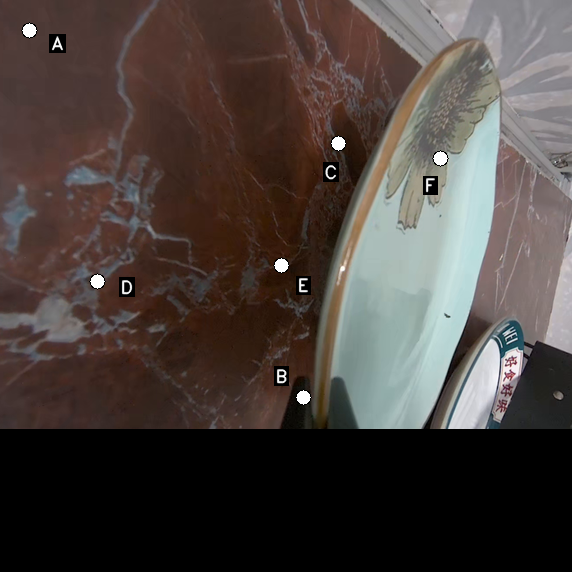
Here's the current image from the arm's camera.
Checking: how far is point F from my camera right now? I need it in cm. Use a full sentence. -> Looking through the camera, point F is about 14.3 centimeters away.
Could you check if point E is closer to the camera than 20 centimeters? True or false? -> True.
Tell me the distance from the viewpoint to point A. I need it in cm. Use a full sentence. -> The estimated depth of point A from the camera is 8.4 centimeters.
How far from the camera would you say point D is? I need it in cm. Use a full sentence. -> Relative to the camera, point D sits at a depth of 9.7 centimeters.
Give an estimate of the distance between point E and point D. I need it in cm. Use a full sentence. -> The distance from point E to point D is 6.5 centimeters.
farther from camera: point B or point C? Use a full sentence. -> Checking point B against point C, the farther from the camera turns out to be point C.
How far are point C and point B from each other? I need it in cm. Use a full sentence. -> The distance of point C from point B is about 10.1 centimeters.
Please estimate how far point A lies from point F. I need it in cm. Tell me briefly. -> Point A and point F are 15.5 centimeters apart.
